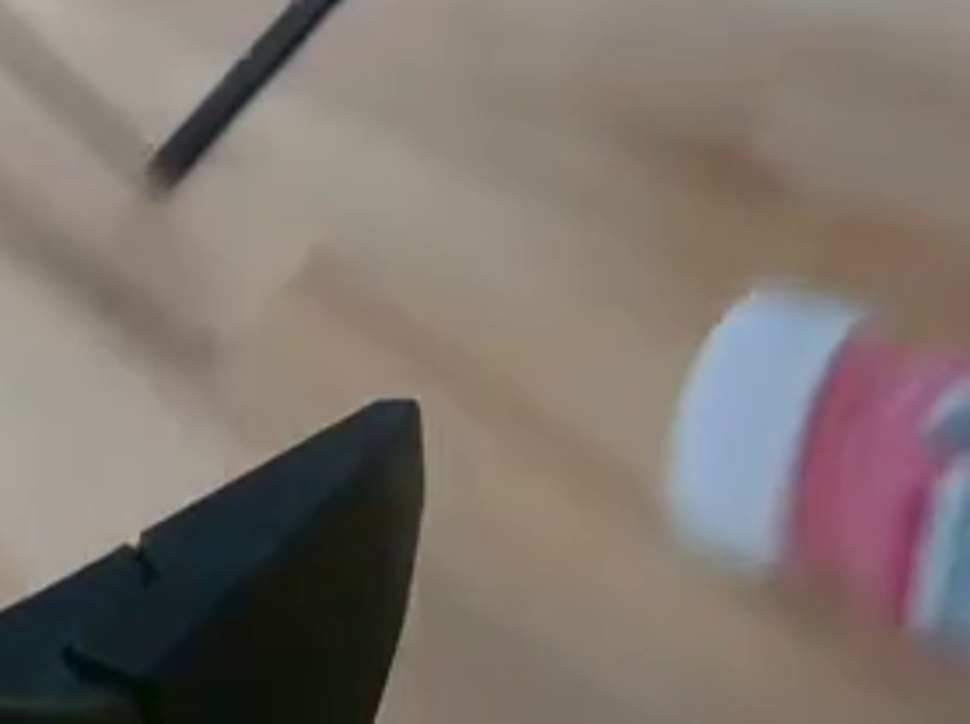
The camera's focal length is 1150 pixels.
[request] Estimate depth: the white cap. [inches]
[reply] 6.3
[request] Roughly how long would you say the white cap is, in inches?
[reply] 1.5
